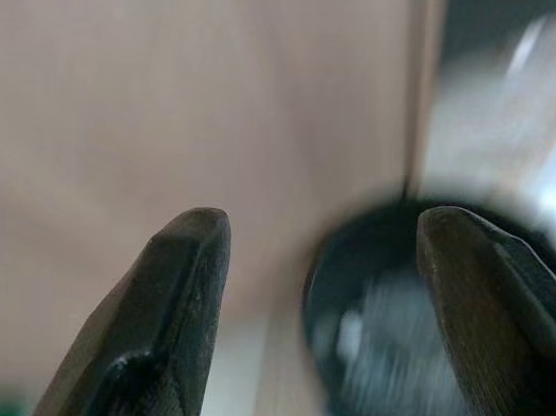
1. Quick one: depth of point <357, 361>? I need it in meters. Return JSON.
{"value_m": 0.508}
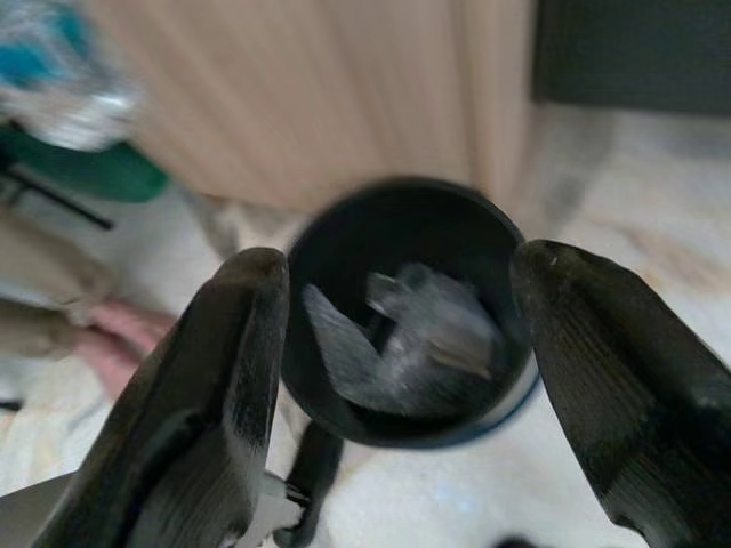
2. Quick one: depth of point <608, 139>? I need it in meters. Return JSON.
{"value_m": 0.820}
